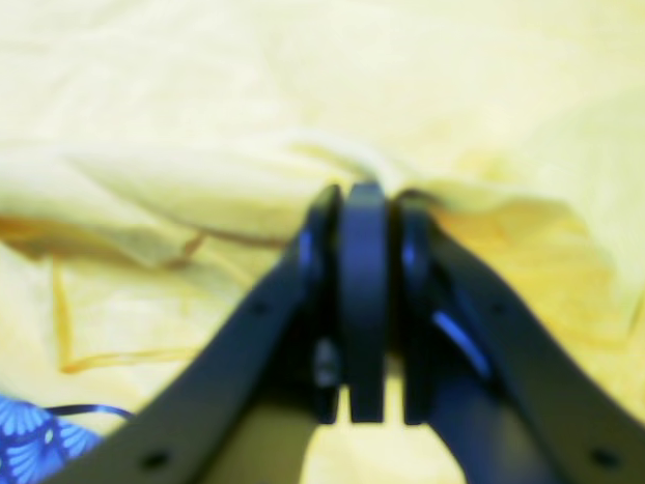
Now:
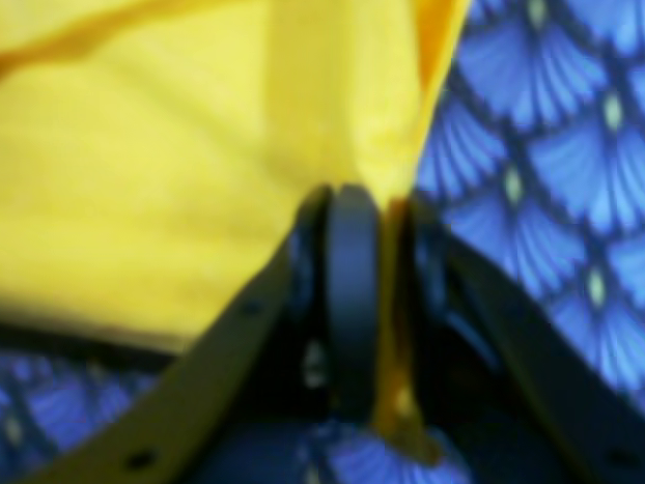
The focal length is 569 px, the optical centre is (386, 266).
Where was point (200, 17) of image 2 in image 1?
out of view
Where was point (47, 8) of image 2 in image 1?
out of view
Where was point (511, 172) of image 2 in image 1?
out of view
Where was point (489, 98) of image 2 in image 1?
out of view
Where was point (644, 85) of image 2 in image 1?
out of view
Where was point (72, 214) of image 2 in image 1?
out of view
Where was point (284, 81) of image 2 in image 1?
out of view
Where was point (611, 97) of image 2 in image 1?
out of view
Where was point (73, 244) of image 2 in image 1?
out of view
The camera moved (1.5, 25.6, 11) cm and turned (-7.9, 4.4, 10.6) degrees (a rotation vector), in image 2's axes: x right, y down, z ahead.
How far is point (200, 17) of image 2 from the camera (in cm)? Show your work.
Same point in image 1: out of view, so can't triangulate
Depth ≈ 12.6 cm
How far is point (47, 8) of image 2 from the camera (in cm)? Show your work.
Same point in image 1: out of view, so can't triangulate
Depth ≈ 12.8 cm
